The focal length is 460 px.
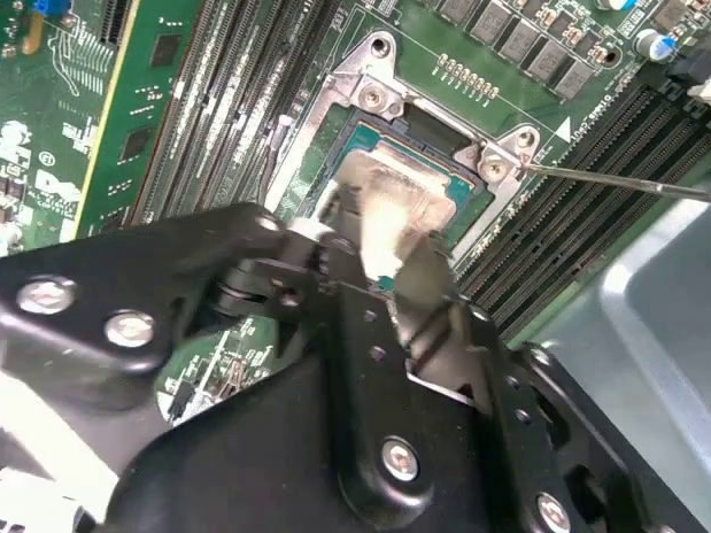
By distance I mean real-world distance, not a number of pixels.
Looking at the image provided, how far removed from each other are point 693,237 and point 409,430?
14.5 cm

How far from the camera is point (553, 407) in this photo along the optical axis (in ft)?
0.341

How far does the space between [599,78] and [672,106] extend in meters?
0.024

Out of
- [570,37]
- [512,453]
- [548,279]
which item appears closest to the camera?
[512,453]

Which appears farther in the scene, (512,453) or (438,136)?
(438,136)

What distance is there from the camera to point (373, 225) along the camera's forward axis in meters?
0.158

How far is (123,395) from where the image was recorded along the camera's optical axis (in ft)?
0.201

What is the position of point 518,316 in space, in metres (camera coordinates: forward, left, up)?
(0.192, -0.069, -0.021)

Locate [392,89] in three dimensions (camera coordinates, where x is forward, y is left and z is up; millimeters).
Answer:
(137, -11, 54)

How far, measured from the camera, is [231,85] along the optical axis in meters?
0.140

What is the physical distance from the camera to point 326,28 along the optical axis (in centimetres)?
13.1

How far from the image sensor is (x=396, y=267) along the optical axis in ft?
0.535

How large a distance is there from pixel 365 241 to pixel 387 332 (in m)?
0.072

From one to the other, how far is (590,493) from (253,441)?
0.072m

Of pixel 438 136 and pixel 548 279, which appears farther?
pixel 548 279

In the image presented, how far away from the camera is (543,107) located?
143mm

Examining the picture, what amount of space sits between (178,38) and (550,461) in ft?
0.440

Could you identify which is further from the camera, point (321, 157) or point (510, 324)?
point (510, 324)

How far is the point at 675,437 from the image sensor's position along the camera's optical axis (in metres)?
0.132

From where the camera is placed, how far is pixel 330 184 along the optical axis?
15.4 centimetres

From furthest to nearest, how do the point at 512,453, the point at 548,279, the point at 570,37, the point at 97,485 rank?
the point at 548,279, the point at 570,37, the point at 512,453, the point at 97,485

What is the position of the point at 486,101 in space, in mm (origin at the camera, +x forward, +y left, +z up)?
(142, -41, 52)

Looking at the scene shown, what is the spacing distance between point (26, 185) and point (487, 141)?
0.162 meters
